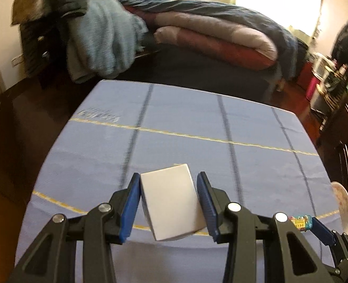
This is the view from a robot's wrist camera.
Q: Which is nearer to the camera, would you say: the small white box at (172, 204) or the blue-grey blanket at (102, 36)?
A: small white box
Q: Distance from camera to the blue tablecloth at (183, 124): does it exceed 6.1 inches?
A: Yes.
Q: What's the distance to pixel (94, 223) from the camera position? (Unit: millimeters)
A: 61
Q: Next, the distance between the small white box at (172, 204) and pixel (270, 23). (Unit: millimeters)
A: 653
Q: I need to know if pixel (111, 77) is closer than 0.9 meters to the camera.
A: Yes.
